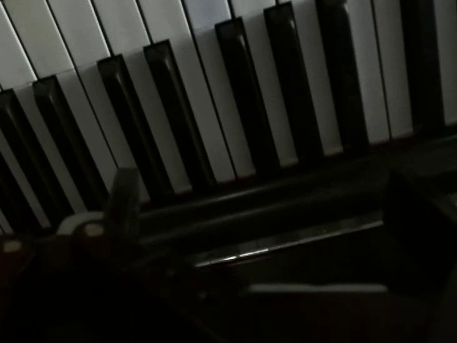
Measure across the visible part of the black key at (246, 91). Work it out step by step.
Actual size ≈ 9.6 cm
Edge pixels: (227, 20), (268, 174)
Size in the image = √((268 - 227)² + (174 - 20)²) = 159 px
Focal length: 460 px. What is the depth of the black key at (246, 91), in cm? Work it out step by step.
Distance from the camera = focal length × actual size / size in the image = 460 × 9.6 / 159 = 27.8 cm
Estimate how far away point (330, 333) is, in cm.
8.4
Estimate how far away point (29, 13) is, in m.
0.248
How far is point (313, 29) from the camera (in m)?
0.244
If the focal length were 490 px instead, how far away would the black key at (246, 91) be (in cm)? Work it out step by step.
Distance from the camera = focal length × actual size / size in the image = 490 × 9.6 / 159 = 29.6 cm
